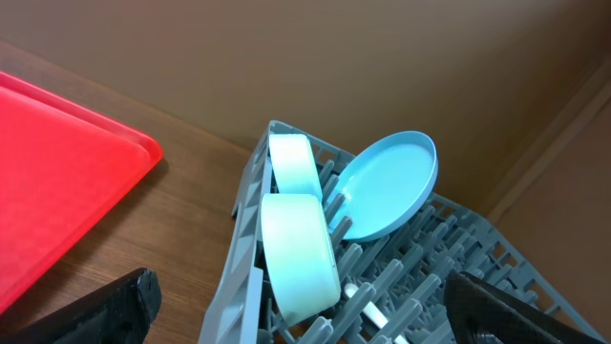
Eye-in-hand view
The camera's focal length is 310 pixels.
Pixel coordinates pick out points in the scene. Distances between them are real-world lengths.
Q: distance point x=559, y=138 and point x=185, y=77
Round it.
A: Close to 74 centimeters.
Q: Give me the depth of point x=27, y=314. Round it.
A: 22 centimeters.
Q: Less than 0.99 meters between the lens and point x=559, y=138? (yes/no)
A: yes
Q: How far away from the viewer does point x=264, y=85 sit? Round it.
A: It's roughly 57 centimeters from the lens.
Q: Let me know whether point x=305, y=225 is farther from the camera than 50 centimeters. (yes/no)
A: no
